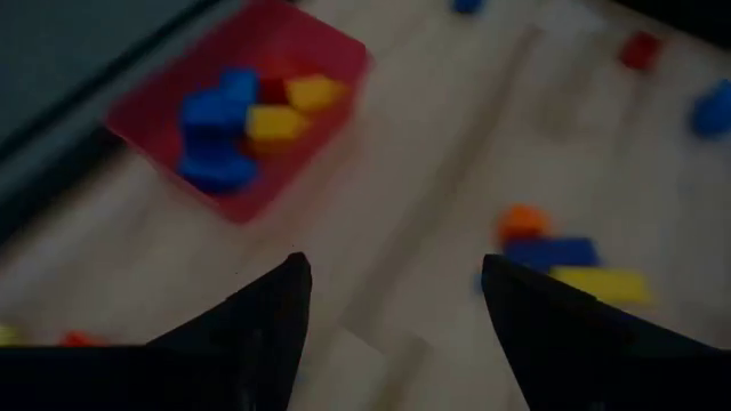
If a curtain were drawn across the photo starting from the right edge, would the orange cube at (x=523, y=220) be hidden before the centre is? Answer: Yes
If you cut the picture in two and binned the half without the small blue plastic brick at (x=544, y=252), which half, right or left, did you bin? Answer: Left
